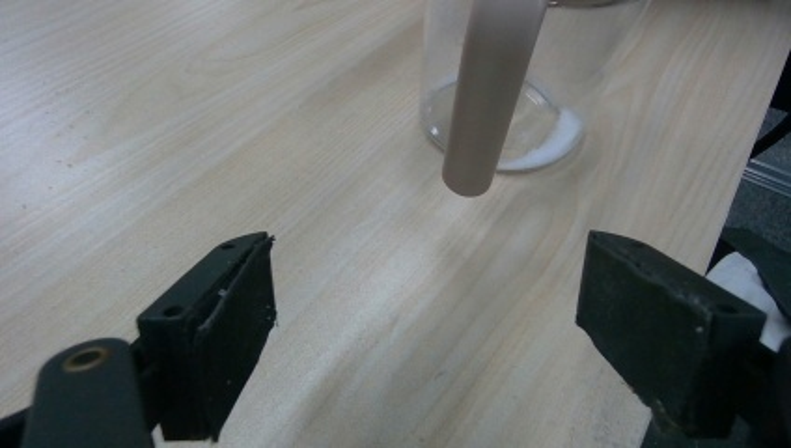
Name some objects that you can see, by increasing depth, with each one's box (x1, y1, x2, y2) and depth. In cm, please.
clear glass cup: [420, 0, 647, 172], 13.3 cm
white cloth: [707, 252, 791, 351], 24.1 cm

